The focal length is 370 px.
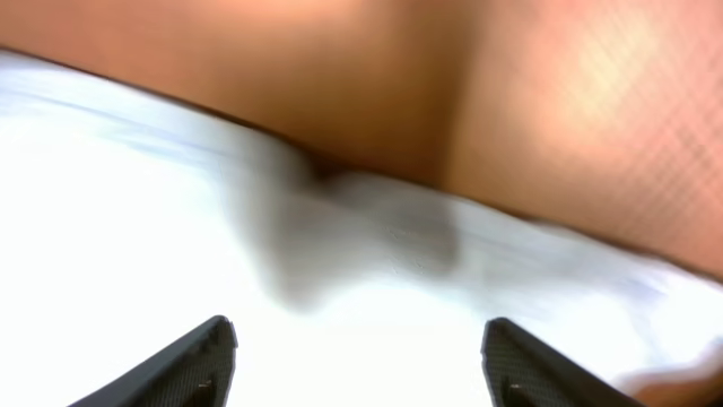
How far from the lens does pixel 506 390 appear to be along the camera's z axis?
8.2cm

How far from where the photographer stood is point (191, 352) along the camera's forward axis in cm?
7.2

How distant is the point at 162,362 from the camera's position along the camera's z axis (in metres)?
0.07

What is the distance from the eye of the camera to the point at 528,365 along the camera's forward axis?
0.07 metres

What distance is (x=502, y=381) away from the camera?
84 millimetres
